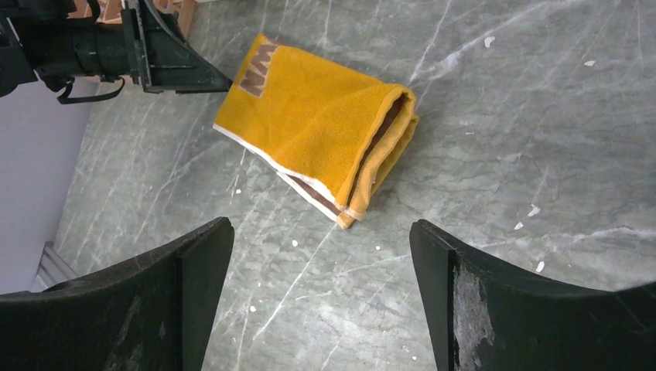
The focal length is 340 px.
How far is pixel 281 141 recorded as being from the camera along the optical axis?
36.7cm

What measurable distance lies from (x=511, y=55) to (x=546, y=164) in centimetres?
9.5

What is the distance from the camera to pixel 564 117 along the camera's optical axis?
0.811ft

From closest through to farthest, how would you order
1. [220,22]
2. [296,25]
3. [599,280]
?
1. [599,280]
2. [296,25]
3. [220,22]

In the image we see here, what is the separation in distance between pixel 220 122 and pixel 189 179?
0.118 m

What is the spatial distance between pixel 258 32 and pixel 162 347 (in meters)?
0.439

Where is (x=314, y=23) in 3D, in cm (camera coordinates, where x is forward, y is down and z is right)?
(39.7, -19.1, -2.3)

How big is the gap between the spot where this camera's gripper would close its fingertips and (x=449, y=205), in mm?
169

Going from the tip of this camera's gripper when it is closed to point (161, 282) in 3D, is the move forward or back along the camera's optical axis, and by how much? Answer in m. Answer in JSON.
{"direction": "back", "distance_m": 0.060}

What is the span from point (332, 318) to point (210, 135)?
0.301m

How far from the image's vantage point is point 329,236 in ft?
1.122

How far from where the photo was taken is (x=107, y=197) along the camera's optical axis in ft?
1.997

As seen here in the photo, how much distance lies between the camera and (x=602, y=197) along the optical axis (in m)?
0.228

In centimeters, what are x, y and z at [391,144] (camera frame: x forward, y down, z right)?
(28.3, -3.4, 4.9)

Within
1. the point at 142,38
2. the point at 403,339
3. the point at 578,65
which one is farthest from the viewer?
the point at 142,38

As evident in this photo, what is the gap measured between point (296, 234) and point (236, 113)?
0.167 meters

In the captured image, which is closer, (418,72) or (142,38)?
(418,72)

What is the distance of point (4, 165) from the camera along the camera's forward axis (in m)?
0.641

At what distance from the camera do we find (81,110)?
2.337ft

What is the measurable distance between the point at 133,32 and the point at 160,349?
35.6 centimetres

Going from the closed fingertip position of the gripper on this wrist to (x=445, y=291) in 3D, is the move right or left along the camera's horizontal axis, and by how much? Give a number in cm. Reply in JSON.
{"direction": "right", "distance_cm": 4.0}

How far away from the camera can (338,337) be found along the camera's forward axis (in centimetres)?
31.9

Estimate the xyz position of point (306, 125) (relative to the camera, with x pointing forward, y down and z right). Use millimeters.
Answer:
(349, -61, -28)

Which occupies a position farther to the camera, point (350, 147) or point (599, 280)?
point (350, 147)

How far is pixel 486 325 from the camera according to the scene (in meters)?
0.075

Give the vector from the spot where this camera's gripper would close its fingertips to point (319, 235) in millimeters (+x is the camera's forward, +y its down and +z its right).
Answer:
(198, 34, -9)

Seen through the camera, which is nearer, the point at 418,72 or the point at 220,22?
the point at 418,72
